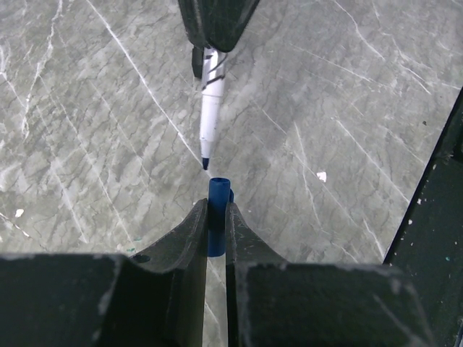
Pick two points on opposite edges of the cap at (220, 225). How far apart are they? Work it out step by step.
Real size ≈ 4.3 cm
Edge pixels: (220, 178), (220, 256)
Size in pixels = 256 - 178 = 78 px
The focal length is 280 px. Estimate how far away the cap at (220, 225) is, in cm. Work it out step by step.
Distance from the camera = focal length × real size / size in pixels = 280 × 4.3 / 78 = 15.4 cm
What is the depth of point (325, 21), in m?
0.301
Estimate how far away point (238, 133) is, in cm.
24.9
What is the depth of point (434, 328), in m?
0.198
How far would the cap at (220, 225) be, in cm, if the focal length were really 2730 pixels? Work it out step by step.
Distance from the camera = focal length × real size / size in pixels = 2730 × 4.3 / 78 = 150.5 cm
